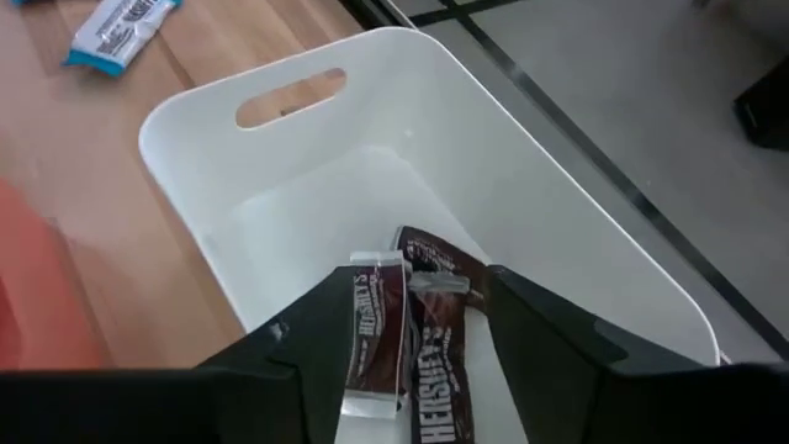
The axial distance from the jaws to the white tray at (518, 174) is 8.5 cm.
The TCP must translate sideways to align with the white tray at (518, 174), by 4.7 cm right.
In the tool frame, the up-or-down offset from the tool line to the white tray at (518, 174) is 1.0 cm up.
